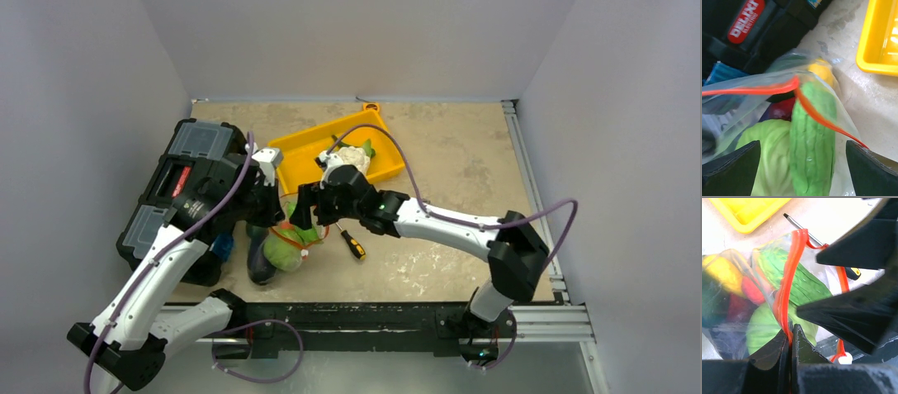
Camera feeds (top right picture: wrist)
How far are the gripper fingertips from the ridged green vegetable at (812, 143) in m?
=> 0.013
